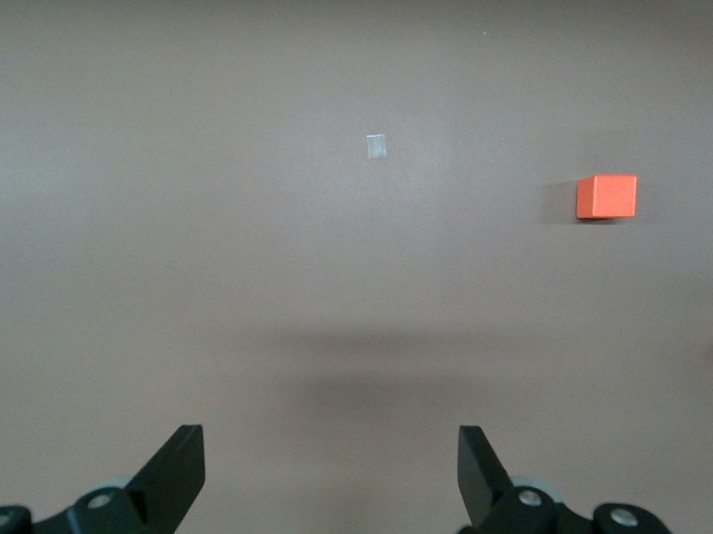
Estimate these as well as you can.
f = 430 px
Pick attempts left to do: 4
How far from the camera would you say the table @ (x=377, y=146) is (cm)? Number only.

57.0

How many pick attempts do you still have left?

I have 4 pick attempts left.

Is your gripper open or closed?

Open

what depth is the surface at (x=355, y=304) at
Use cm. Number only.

59.1

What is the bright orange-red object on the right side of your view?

A small cube-shaped block

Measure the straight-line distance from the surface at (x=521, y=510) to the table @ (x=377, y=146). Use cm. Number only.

52.0

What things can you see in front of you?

I can see an orange-red block, a small pale square patch and two black gripper fingers over a plain grey surface.

